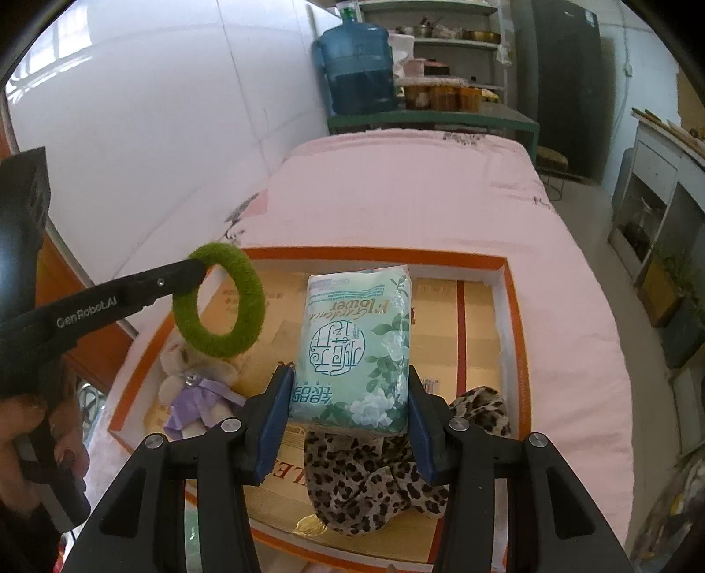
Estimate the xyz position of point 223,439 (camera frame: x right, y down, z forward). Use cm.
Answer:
(-3.6, 4.0, 6.5)

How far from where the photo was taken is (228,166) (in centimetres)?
42.2

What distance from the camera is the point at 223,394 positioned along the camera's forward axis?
0.530 ft

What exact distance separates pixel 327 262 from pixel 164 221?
25.7 centimetres

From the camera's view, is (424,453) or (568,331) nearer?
(424,453)

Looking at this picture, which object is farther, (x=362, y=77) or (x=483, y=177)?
(x=362, y=77)

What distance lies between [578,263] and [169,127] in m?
0.564

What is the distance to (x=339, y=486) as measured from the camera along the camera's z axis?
4.62 inches

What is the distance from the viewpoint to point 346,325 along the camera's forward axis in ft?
0.373

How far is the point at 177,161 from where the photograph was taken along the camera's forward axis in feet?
1.008

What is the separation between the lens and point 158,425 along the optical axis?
175 mm

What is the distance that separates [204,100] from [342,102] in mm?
707

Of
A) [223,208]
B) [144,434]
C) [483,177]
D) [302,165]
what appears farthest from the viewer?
[302,165]

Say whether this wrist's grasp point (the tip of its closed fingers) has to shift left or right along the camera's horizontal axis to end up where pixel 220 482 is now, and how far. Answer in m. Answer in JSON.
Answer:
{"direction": "left", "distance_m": 0.031}

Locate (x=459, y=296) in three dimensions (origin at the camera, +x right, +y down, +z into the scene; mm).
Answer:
(94, -4, 214)

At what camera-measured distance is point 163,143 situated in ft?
0.892

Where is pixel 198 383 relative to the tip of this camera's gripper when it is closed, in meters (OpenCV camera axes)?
(-0.106, 0.022, 0.036)

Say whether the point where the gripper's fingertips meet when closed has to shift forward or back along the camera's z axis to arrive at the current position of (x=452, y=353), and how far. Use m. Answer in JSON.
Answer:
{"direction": "forward", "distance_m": 0.054}

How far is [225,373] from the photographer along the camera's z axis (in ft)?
0.583

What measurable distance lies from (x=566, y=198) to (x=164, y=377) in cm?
198.9

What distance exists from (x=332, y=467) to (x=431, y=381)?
87 mm

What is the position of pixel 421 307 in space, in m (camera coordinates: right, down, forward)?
(0.060, 0.005, 0.215)

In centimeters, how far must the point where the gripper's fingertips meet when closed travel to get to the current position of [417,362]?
7.3

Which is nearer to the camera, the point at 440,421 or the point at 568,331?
the point at 440,421

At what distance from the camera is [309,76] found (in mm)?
664

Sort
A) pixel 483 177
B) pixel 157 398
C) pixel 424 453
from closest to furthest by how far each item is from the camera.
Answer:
pixel 424 453
pixel 157 398
pixel 483 177

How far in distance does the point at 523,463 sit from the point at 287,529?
0.143 m
